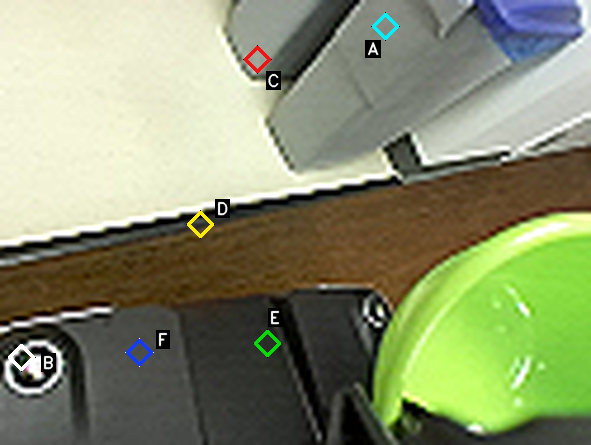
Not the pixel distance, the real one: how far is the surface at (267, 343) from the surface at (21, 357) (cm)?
34.2 cm.

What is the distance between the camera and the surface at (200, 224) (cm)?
96.5 cm.

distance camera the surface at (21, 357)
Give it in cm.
47.3 cm.

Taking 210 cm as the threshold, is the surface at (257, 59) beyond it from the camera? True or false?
False.

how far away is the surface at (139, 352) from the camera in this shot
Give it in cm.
54.4 cm.

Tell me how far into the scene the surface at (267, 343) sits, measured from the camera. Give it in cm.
69.6 cm.

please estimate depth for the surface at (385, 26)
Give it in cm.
82.3 cm.

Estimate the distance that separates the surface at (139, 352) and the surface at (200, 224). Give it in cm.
45.0 cm.

